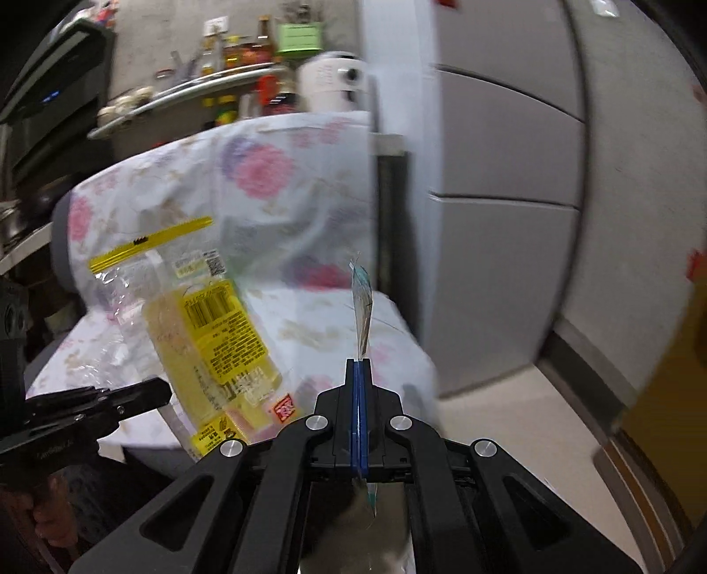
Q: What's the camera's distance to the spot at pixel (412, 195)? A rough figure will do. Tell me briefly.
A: 593 mm.
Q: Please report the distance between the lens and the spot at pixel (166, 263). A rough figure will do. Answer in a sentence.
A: I'd estimate 160 mm.
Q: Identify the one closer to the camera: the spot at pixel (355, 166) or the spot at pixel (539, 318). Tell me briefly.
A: The spot at pixel (355, 166), it seems.
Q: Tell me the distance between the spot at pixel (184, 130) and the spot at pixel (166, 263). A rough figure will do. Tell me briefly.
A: roughly 939 mm
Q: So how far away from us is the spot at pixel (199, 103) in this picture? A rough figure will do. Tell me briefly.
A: Depth: 658 mm.
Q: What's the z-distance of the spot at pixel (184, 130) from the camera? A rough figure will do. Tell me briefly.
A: Roughly 697 mm.
